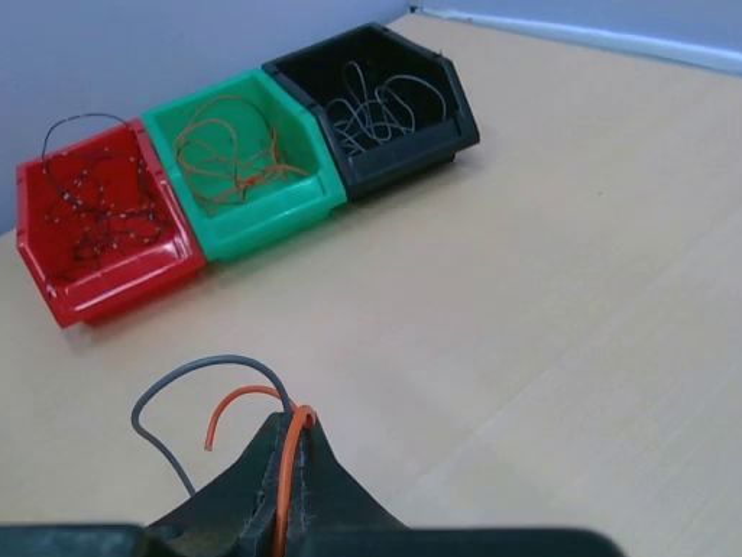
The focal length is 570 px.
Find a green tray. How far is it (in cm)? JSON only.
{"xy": [276, 209], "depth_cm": 44.0}
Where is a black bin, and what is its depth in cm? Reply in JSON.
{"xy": [389, 126], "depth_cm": 53.5}
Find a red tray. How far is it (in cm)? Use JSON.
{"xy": [113, 266], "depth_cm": 42.7}
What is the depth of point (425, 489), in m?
0.301
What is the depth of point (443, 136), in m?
0.460
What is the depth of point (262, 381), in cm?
37.9
